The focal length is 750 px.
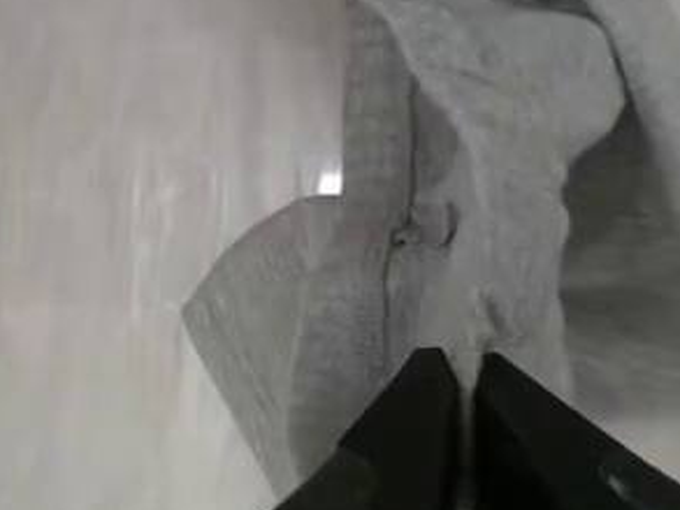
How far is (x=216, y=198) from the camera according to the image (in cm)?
27.4

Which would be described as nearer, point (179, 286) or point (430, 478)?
point (430, 478)

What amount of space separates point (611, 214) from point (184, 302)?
5.96 inches

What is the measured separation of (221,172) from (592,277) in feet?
0.439

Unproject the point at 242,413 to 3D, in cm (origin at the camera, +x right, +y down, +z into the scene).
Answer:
(-3.4, 5.6, 26.8)

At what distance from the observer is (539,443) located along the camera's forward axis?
7.4 cm

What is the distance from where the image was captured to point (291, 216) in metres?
0.262

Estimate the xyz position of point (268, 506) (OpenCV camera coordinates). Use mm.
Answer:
(-25, 90, 270)

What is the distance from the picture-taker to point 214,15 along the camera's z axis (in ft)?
0.901

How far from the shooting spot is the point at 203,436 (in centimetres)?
27.5

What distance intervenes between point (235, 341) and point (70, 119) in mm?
105

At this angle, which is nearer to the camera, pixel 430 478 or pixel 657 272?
pixel 430 478

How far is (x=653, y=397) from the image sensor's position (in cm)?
23.2

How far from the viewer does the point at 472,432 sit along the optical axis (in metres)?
0.090

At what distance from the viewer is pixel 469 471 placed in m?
0.092

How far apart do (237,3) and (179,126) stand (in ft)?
0.160

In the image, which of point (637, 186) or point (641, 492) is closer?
point (641, 492)
